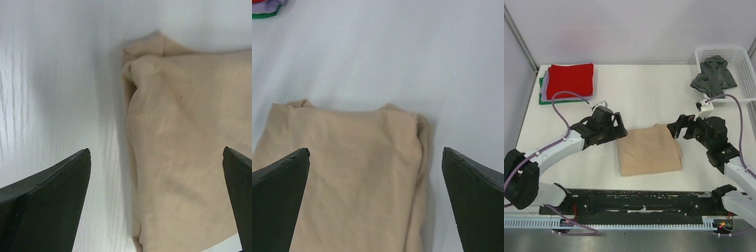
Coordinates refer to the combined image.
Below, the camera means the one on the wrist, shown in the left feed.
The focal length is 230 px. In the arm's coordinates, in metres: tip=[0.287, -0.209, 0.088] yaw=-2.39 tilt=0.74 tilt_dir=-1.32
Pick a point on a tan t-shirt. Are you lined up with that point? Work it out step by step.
Tan t-shirt: at (228, 131)
Where the gripper would land, going straight down: (128, 131)
Offset right in the image ≈ 0.118 m
Offset up in the image ≈ -0.014 m
Image right, in the arm's axes = (cos(yaw), sin(yaw)) = (cos(-2.39), sin(-2.39)) = (-0.731, -0.683)
Image up, in the arm's axes = (-sin(yaw), cos(yaw)) = (0.683, -0.731)
Move = offset right · image right + offset up · image up = 0.118 · (-0.731, -0.683) + (-0.014) · (0.683, -0.731) = (-0.096, -0.070) m
New position = tip + move = (0.287, -0.209) + (-0.096, -0.070) = (0.191, -0.279) m
Distance to move = √((-0.096)² + (-0.070)²) = 0.119 m
Lined up (within 0.02 m)? 0.119 ≥ 0.02, so no
